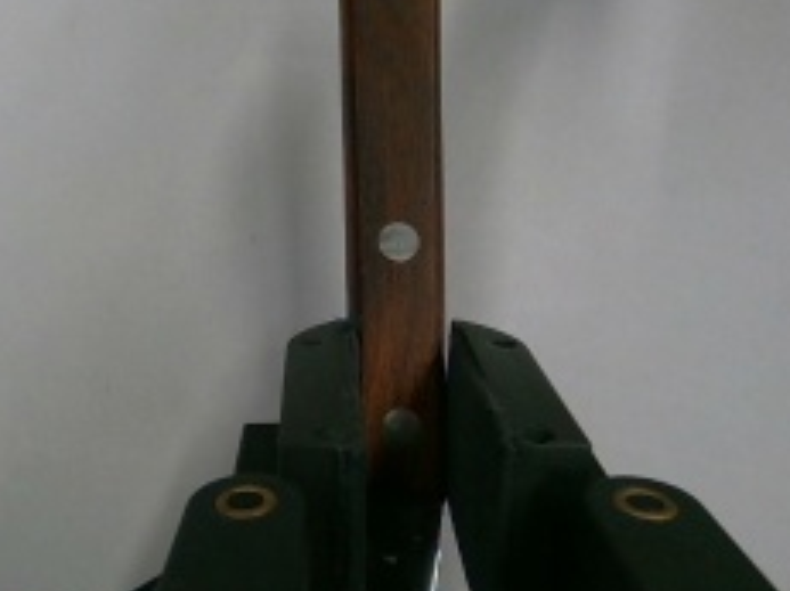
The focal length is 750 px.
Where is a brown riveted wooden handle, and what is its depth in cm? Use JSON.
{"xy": [398, 374], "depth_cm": 9.3}
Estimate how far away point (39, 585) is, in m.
0.121
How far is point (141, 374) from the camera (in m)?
0.137
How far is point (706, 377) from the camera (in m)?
0.142
